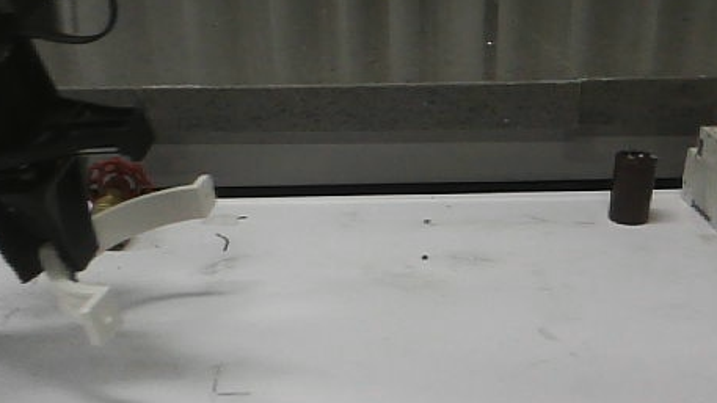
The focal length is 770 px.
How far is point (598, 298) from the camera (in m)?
0.49
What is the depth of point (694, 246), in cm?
56.2
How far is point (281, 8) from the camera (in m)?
1.22
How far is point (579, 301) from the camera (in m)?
0.49
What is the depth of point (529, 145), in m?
0.65
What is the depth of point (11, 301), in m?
0.50
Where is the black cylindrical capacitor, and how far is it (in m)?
(636, 177), 0.573 m
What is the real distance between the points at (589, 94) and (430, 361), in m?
0.30
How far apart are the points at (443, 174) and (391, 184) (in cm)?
4.6
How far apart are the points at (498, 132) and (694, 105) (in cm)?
15.9
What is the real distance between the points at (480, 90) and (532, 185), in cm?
10.0
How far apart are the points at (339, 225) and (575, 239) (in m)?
0.18
